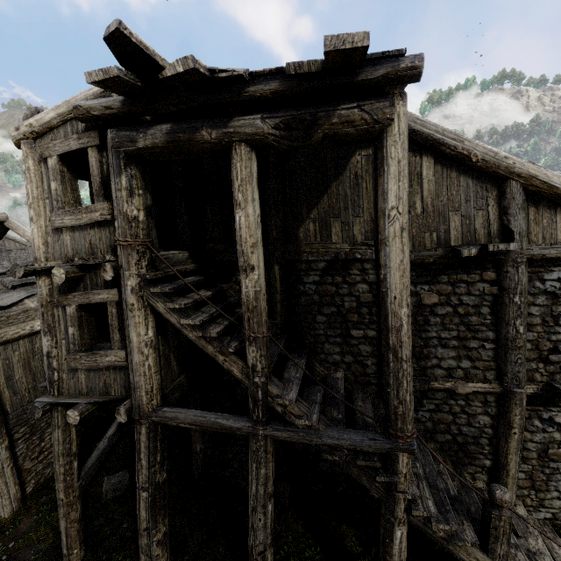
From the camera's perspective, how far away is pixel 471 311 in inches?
237

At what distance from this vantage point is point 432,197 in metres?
5.84

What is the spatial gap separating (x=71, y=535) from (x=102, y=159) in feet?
27.2

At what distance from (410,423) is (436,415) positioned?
2.70 meters

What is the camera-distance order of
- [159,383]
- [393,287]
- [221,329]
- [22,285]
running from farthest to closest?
1. [22,285]
2. [159,383]
3. [221,329]
4. [393,287]

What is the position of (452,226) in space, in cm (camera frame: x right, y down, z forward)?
(361, -113, 589)

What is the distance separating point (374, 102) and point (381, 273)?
2.39 meters

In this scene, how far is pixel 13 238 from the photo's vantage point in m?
29.5

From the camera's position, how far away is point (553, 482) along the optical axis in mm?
6121

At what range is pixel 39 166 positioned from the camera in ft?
17.8

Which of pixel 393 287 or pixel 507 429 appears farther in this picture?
pixel 507 429

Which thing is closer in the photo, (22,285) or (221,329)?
(221,329)

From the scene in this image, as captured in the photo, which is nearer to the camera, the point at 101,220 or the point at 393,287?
the point at 393,287

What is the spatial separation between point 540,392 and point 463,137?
17.9 ft

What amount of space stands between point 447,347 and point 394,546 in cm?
377

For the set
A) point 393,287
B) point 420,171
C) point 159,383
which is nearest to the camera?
point 393,287

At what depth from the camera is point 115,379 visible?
18.7ft

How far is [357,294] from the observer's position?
6.46 metres

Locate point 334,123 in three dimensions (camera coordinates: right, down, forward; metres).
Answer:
(0.76, -2.22, 3.96)

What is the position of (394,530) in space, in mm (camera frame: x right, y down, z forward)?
(1872, 4126, 4625)

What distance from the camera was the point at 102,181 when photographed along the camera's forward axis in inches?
203

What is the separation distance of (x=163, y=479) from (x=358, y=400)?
438cm

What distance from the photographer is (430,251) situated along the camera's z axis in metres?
5.93
